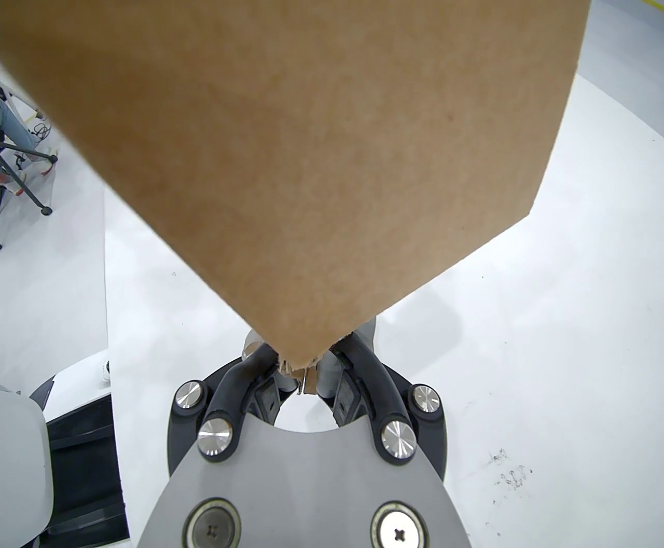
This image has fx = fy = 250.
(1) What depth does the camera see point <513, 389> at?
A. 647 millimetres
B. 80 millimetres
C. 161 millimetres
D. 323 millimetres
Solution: C
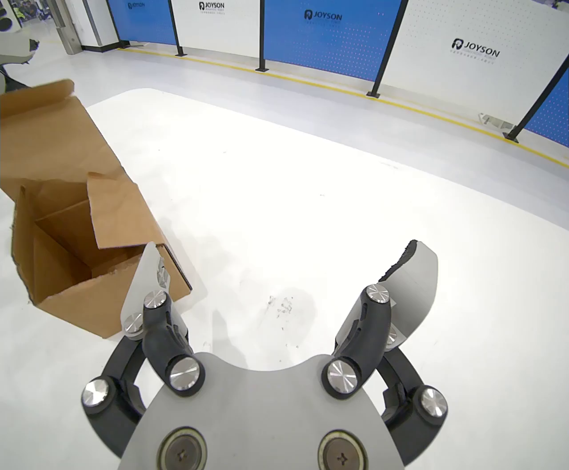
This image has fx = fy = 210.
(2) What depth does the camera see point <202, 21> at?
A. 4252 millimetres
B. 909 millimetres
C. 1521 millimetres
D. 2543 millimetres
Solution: D
